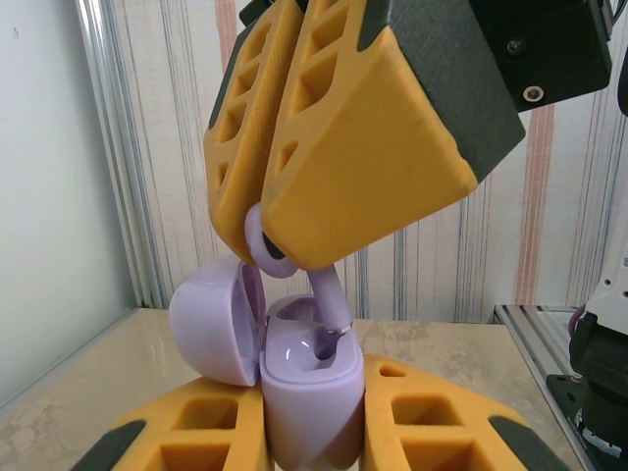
In this picture, how far from the camera is the lid at (211,324)?
a. 7 cm
b. 4 cm
Answer: a.
Checking: how far is the purple earbud at (331,299) from the purple charging case at (304,392)? Round it.
Answer: 2 cm.
Relative to the camera, is point (435,83) farther off than point (613,218)?
a. Yes
b. No
Answer: b.
How far is it from the lid at (211,324) over to point (435,83)?
a. 6 cm
b. 3 cm
c. 2 cm
Answer: a.
Determine whether the purple earbud at (331,299) is positioned at a distance of less than 5.9 cm from the camera.
a. Yes
b. No
Answer: b.
what depth is the purple charging case at (304,392) at
a. 7 cm
b. 12 cm
Answer: a.
How far back from the lens is point (265,80)?
a. 9 cm
b. 15 cm
Answer: a.
